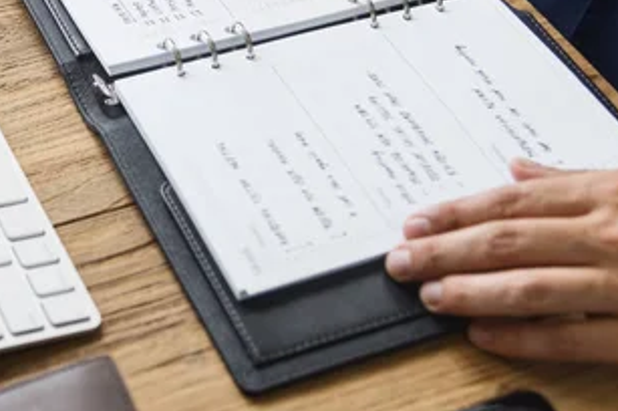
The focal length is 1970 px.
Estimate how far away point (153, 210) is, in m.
0.934
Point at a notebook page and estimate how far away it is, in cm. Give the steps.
Location: (361, 133)
Opposite edges: (164, 170), (586, 89)
Size in pixels = √((586 - 164)² + (170 - 89)²) = 430 px
Actual size ≈ 20.9 cm
Depth = focal length · actual size / size in pixels = 1970 · 20.9 / 430 = 95.8 cm
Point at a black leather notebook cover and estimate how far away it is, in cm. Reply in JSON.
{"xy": [228, 321], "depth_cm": 88.8}
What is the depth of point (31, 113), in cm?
99.1
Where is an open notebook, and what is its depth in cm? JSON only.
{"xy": [311, 63], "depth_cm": 99.7}
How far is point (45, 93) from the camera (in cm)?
100.3
